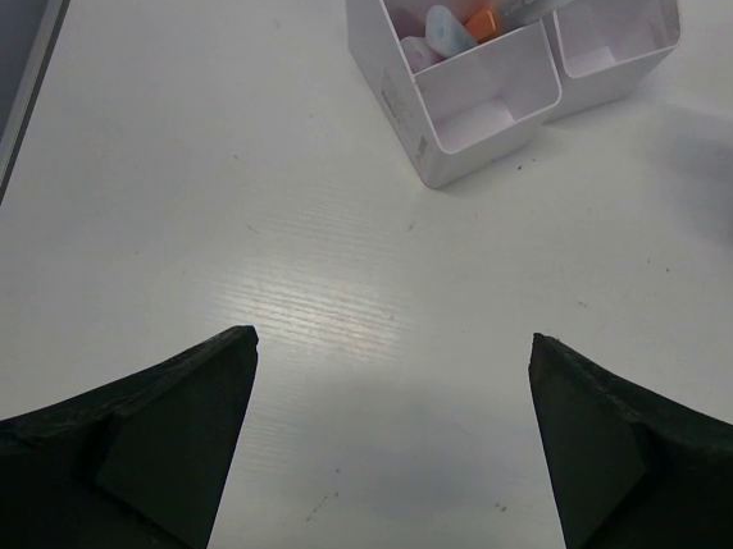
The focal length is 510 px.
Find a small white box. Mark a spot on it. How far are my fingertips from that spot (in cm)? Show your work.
Where the fingertips would meet: pixel (389, 342), depth ≈ 14.9 cm
Small white box: pixel (459, 114), depth ≈ 38.8 cm
Ahead = object depth - fingertip depth = 38.8 - 14.9 = 23.9 cm
Right of the fingertips ≈ 4.4 cm
Down from the fingertips ≈ -14.9 cm
Distance = √(ahead² + right² + down²) = √(23.9² + 4.4² + (-14.9)²) = 28.5 cm
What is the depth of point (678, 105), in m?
0.419
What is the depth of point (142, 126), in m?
0.371
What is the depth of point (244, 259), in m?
0.363
